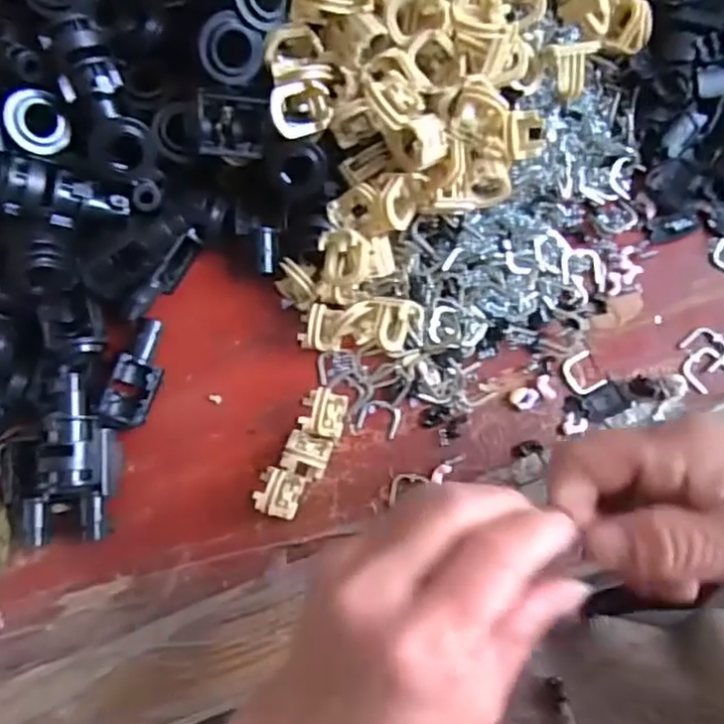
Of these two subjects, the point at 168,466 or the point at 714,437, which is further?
the point at 168,466

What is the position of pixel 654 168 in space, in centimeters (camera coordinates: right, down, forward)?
(14.3, -9.5, 32.1)

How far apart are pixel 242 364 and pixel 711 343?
0.737 feet

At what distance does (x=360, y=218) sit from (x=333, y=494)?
13.2 cm

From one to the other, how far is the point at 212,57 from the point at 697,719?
1.162ft

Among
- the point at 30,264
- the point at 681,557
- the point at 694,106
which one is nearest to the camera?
the point at 681,557

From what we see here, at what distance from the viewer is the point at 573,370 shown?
1.037ft

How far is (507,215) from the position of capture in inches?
12.15

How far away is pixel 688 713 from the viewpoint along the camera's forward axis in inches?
11.77

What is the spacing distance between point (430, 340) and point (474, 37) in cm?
13.4

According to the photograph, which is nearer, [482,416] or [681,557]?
[681,557]

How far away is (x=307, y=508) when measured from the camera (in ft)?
1.018

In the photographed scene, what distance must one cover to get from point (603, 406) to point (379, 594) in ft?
0.556

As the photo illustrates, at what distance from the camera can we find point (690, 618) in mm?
343

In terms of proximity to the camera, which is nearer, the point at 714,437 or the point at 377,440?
the point at 714,437

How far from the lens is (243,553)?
1.017 ft

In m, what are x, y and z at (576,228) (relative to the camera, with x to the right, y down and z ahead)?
(0.105, -0.066, 0.322)

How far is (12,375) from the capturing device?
0.982 feet

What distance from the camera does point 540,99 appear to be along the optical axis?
0.308 metres

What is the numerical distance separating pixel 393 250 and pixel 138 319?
13.0cm

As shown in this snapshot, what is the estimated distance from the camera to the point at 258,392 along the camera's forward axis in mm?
320

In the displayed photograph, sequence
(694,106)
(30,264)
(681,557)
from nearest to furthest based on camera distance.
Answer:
(681,557)
(30,264)
(694,106)

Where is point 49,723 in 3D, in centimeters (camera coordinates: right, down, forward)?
(-13.8, 15.9, 28.3)
